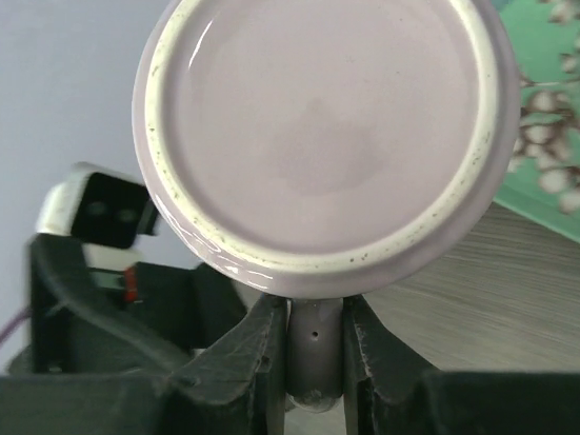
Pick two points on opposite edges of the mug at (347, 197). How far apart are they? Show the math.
Physical size ≈ 8.2 cm
Edges: (153, 197), (492, 197)
Size in pixels = 492 − 153 = 339 px
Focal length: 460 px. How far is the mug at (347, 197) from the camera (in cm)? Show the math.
Distance from the camera = focal length × physical size ÷ size in pixels = 460 × 8.2 ÷ 339 = 11.1 cm
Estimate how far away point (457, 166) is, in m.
0.109
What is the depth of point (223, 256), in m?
0.109
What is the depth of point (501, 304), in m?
0.334
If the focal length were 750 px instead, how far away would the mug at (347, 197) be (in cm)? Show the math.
Distance from the camera = focal length × physical size ÷ size in pixels = 750 × 8.2 ÷ 339 = 18.1 cm
